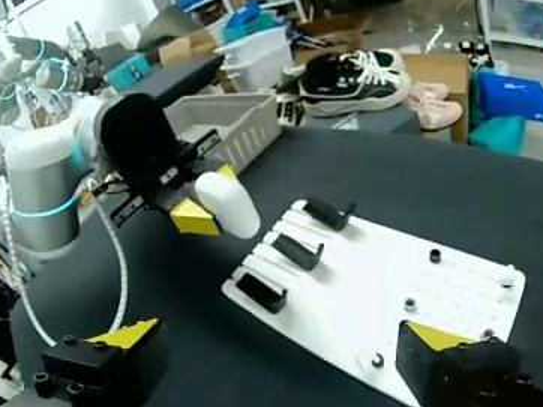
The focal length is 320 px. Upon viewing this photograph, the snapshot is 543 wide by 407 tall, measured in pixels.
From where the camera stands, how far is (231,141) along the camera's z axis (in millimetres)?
514

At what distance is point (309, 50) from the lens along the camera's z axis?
245.7 cm

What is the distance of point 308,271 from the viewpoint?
0.332m

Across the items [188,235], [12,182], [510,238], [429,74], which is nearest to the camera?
[510,238]

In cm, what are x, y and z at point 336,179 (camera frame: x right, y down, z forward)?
(9.3, -3.4, 44.3)

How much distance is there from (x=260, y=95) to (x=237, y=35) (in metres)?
2.286

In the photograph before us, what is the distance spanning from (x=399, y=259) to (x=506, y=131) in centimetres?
109.3

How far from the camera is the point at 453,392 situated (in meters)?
0.058

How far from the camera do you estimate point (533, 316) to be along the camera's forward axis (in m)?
0.204

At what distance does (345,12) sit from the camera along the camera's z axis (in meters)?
3.396

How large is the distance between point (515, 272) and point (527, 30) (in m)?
3.110

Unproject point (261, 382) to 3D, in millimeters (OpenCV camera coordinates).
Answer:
(-11, 171, 269)

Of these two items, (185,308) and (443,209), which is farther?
(185,308)

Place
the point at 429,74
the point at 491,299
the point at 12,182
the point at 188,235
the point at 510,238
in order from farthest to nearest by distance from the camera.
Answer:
the point at 429,74
the point at 188,235
the point at 12,182
the point at 510,238
the point at 491,299

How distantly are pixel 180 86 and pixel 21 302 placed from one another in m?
1.138

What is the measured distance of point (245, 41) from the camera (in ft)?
5.466

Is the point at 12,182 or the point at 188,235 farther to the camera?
the point at 188,235

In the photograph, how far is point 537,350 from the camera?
0.591ft

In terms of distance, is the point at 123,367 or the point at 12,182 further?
the point at 12,182

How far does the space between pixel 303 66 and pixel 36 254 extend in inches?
34.40

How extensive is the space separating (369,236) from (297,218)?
3.93 inches

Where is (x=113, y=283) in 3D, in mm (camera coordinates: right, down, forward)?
(-256, 127, 455)

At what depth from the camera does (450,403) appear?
0.058 meters
